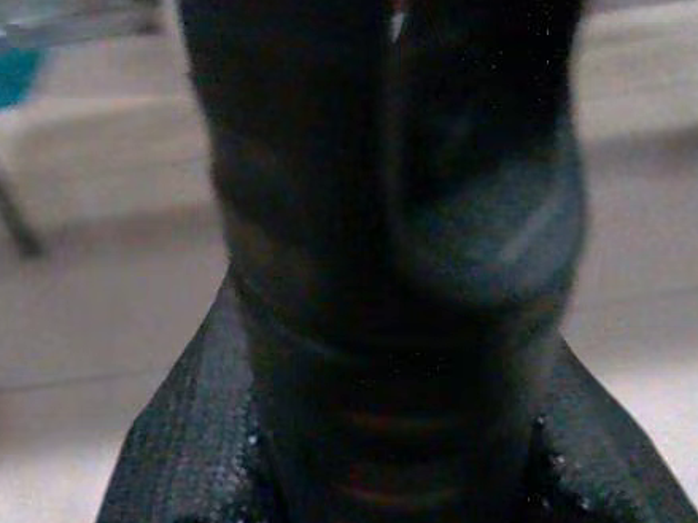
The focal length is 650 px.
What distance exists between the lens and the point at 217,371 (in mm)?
66

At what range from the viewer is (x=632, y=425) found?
0.221ft

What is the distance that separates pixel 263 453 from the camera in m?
0.06

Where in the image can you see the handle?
(388, 226)

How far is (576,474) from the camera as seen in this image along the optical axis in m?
0.06

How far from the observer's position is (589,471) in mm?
61

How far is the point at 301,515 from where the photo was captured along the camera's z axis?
64 mm
